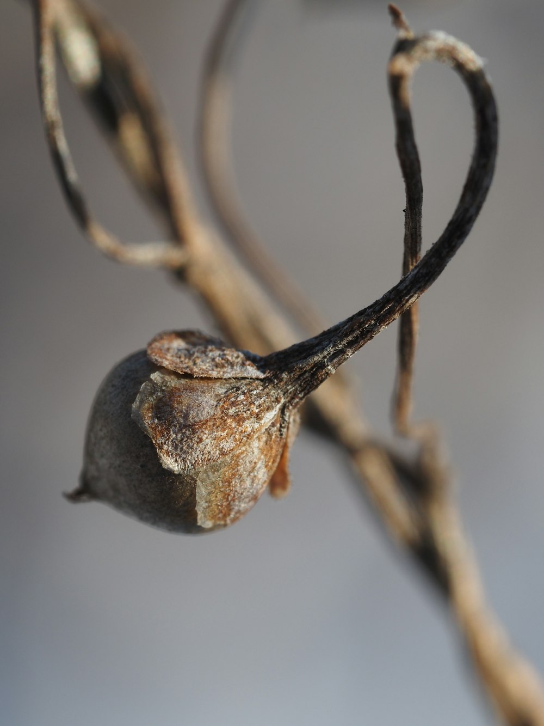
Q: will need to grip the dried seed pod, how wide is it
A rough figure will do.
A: ~8 mm
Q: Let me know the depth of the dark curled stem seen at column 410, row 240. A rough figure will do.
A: ~45 mm
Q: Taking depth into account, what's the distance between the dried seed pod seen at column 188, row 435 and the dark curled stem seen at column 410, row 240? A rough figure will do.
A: ~12 mm
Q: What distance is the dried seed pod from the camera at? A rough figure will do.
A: ~46 mm
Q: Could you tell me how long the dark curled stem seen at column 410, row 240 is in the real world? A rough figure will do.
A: ~18 mm
